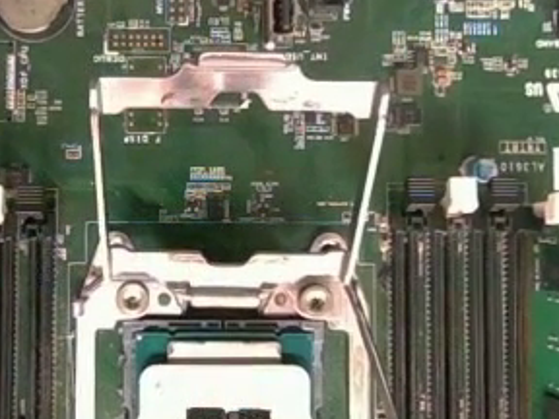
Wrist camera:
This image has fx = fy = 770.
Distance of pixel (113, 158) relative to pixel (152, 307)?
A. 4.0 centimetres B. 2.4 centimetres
A. 4.0 centimetres
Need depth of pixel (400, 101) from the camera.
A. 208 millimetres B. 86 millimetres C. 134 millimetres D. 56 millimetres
A. 208 millimetres
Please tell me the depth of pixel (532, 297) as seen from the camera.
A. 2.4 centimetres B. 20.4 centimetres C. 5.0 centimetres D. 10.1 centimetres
B. 20.4 centimetres
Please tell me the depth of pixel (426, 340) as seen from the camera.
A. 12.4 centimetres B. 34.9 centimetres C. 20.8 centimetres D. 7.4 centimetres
C. 20.8 centimetres
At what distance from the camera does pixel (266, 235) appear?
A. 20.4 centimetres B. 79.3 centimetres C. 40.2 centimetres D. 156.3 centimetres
A. 20.4 centimetres
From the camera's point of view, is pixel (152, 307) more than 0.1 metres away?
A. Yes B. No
A. Yes
